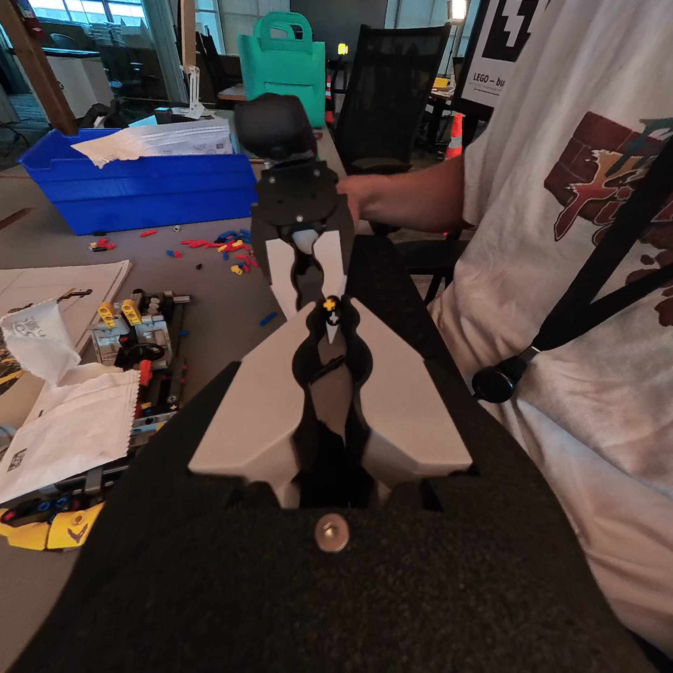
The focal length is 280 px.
What is the distance between the camera and point (352,342)?
(a) 0.17 meters (b) 0.11 meters
Answer: b
How far from the camera would you say point (164,456) is?
(a) 0.13 meters (b) 0.07 meters
Answer: b
What's the camera depth reading for point (657,115)?
(a) 0.28 meters (b) 0.10 meters (c) 0.17 meters (d) 0.06 meters
Answer: c
Estimate the camera's range to point (68,121).
(a) 1.82 meters (b) 3.12 meters
Answer: b
Compare the depth of point (159,345) and point (143,107); which is closer to the camera?
(a) point (143,107) (b) point (159,345)
Answer: b
Report the depth value at point (25,659).
(a) 0.01 meters (b) 0.02 meters (c) 0.04 meters
Answer: c
